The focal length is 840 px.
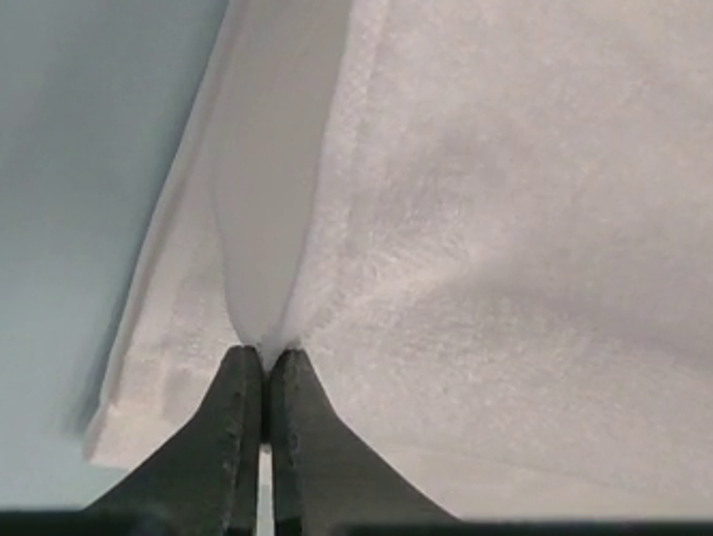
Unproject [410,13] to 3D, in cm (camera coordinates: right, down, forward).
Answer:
(1.2, -6.0, 19.7)

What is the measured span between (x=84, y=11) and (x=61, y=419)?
0.09 meters

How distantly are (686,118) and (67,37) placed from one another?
0.18m

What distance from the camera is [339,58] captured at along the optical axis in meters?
0.19

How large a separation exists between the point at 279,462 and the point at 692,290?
0.22 m

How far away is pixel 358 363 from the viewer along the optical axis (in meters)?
0.22

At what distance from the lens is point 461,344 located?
8.97 inches

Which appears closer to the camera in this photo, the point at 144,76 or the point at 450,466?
the point at 144,76

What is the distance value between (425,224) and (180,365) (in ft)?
0.23

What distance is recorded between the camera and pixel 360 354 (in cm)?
21.6

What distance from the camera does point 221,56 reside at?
0.19 m

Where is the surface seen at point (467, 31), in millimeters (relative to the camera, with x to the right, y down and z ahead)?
(26, -58, 205)

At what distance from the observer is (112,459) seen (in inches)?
7.97

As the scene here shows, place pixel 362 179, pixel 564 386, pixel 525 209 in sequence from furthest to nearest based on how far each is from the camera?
pixel 564 386
pixel 525 209
pixel 362 179

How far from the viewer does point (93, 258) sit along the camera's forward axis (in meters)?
0.19

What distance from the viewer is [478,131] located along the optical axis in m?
0.21

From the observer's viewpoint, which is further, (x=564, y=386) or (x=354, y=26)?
(x=564, y=386)

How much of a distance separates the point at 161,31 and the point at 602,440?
0.19m

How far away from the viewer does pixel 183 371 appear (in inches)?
8.03

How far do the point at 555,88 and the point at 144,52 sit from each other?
0.11 metres

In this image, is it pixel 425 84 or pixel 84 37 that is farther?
pixel 425 84

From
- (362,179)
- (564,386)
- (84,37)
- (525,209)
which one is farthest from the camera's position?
(564,386)

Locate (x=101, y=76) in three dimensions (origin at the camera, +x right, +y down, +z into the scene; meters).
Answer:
(-0.056, -0.042, 0.179)
